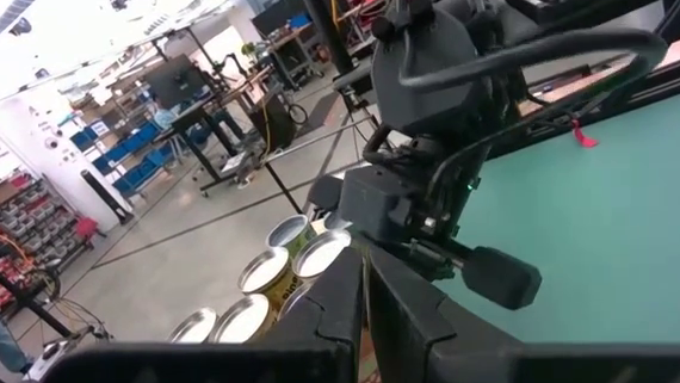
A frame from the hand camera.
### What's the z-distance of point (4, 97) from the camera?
4.17 m

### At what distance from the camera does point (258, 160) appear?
4.39 m

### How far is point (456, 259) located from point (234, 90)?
4.67 m

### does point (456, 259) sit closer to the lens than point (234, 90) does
yes

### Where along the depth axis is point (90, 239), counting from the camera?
4.98 m

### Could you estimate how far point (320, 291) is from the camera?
0.08 m

